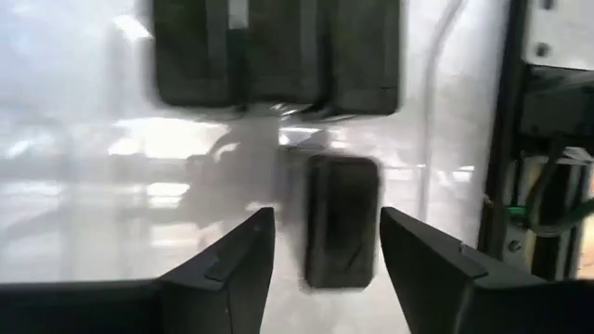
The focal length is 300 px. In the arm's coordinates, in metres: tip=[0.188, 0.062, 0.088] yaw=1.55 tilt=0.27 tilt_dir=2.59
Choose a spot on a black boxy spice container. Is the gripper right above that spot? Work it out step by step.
Black boxy spice container: at (342, 218)
Where the gripper would land: (325, 214)
Offset right in the picture ≈ 0.007 m
Offset up in the picture ≈ -0.002 m
Picture right, in the arm's axes = (cos(yaw), sin(yaw)) = (cos(1.55), sin(1.55)) = (0.021, 1.000)
Picture up, in the arm's axes = (-sin(yaw), cos(yaw)) = (-1.000, 0.021)
Move = offset right × picture right + offset up × picture up = 0.007 × (0.021, 1.000) + (-0.002) × (-1.000, 0.021) = (0.002, 0.007) m
Target = tip + move = (0.188, 0.062) + (0.002, 0.007) = (0.190, 0.069) m
Distance to move = √(0.002² + 0.007²) = 0.007 m
Lined up (within 0.02 m)? 0.007 < 0.02, so yes
